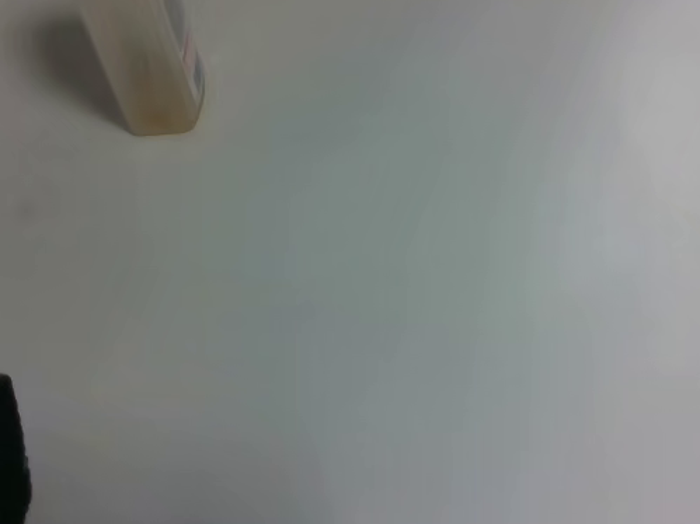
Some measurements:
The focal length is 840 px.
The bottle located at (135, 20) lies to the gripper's left.
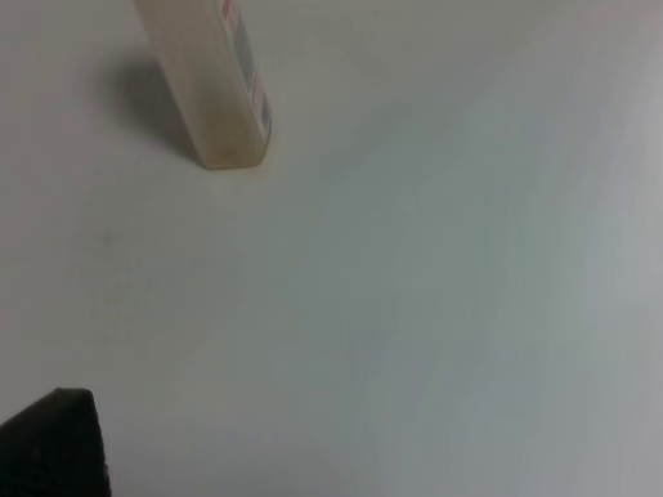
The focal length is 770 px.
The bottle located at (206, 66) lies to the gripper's left.
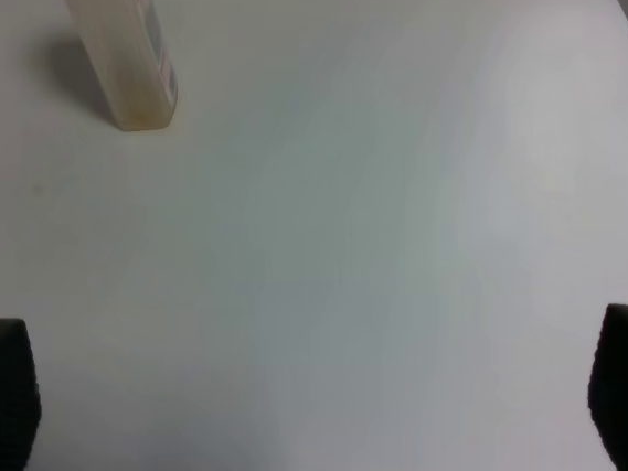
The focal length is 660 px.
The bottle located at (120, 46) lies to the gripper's left.
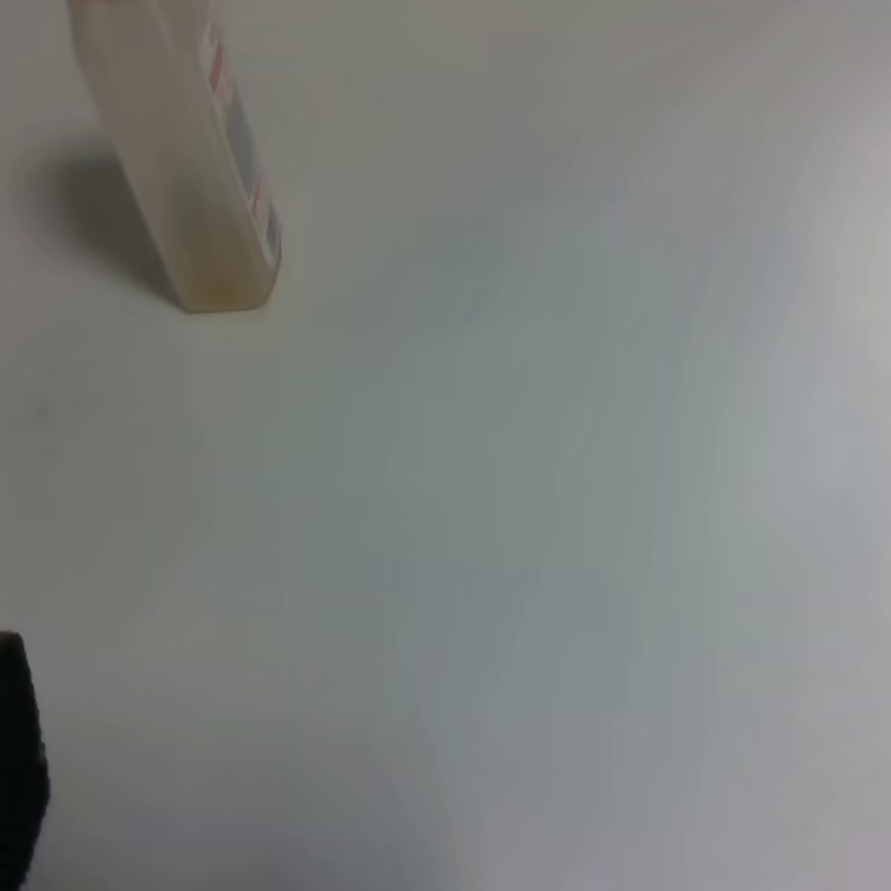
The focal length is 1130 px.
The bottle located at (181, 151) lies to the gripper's left.
